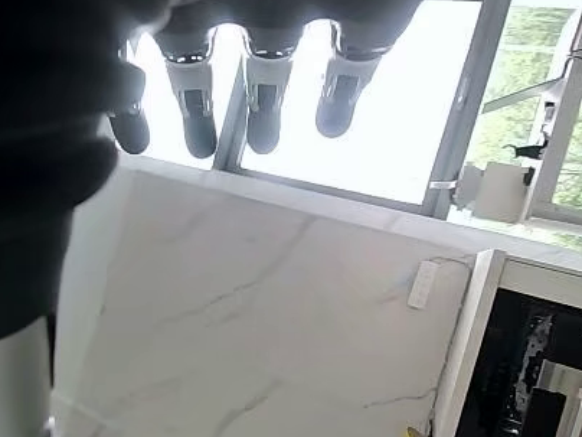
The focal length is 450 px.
Say how far the spot at pixel (202, 292) is from the spot at pixel (395, 33). (in feet) Digits only. -> 5.4
For this image, determine the depth of the spot at pixel (565, 342). (in feet) Digits only. -> 3.8
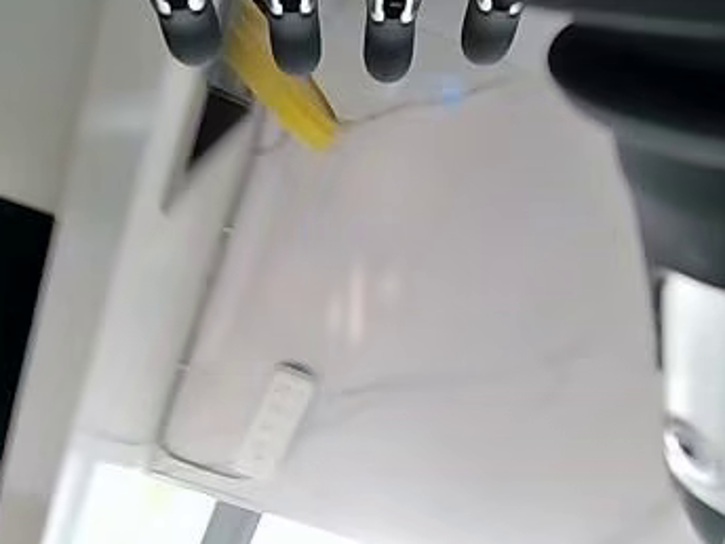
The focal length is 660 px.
Say how far the spot at pixel (633, 57) is from the spot at pixel (717, 289). (in feet) Digits only. -> 0.1
For this image, determine the depth of the spot at pixel (424, 239). (in feet) Digits only. -> 2.9
